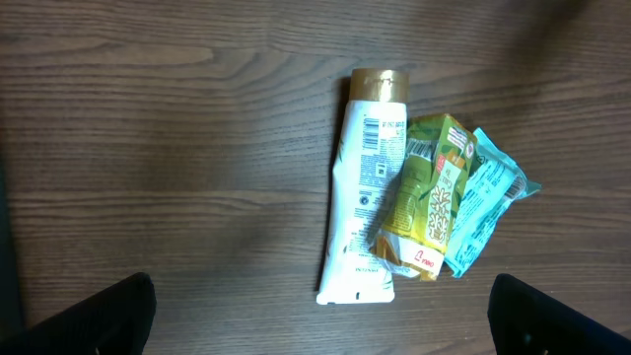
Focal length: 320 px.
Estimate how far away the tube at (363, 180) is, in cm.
27.9
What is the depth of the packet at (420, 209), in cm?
25.5
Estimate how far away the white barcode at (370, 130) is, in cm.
25.8
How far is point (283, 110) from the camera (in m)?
0.284
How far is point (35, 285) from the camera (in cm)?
26.4
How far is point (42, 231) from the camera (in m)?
0.261
